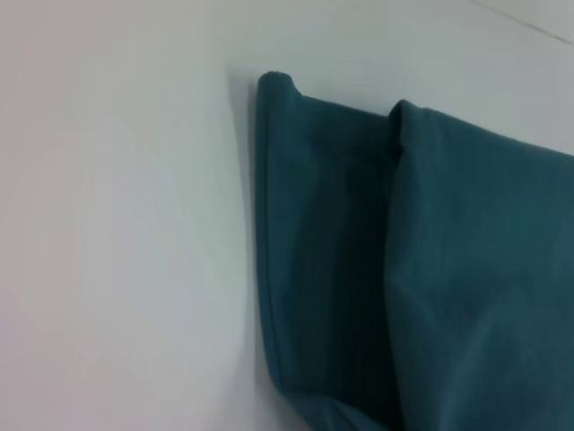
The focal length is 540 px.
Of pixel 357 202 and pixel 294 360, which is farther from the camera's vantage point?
pixel 357 202

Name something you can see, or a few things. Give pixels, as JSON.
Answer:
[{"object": "shirt", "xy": [421, 269]}]

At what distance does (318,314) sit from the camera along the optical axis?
0.224m

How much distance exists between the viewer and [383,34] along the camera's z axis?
32.0 cm

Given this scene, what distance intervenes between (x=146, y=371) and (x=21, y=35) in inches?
5.36

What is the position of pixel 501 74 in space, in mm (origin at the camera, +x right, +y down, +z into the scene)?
(146, -96, 365)

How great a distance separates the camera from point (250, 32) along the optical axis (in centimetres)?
27.1

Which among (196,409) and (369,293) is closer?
(196,409)

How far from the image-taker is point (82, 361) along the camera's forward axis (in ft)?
0.581

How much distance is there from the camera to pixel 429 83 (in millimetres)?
323

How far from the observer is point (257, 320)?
0.694 ft

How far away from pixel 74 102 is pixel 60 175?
32mm

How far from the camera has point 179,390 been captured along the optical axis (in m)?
0.188

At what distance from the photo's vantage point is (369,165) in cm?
26.9

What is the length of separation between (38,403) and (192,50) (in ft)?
0.523

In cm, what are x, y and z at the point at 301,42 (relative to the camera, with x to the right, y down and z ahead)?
(1.1, -9.2, 28.5)

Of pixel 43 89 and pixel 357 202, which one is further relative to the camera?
pixel 357 202

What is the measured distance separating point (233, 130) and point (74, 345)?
112 mm
